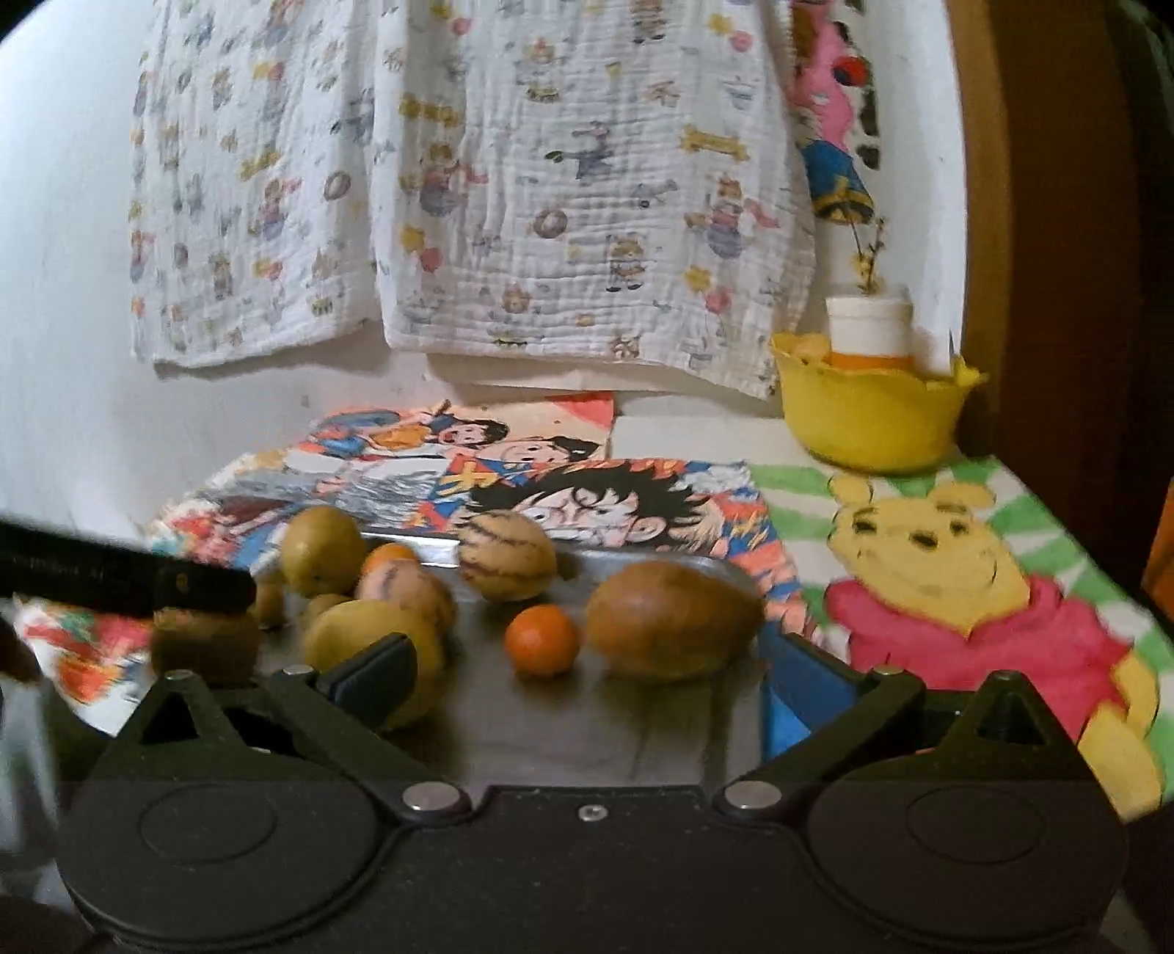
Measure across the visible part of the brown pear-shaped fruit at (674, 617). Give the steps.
Physical size ≈ 5.0 cm
Edge pixels: (666, 680), (681, 564)
Size in the image = √((681 - 666)² + (680 - 564)²) = 117 px
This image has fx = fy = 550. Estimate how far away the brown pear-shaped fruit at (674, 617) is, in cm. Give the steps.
Depth = focal length · physical size / size in the image = 550 · 5.0 / 117 = 23.5 cm
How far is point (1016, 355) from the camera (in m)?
0.395
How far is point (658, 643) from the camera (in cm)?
21.6
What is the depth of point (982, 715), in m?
0.063
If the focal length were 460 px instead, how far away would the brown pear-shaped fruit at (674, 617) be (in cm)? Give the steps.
Depth = focal length · physical size / size in the image = 460 · 5.0 / 117 = 19.7 cm
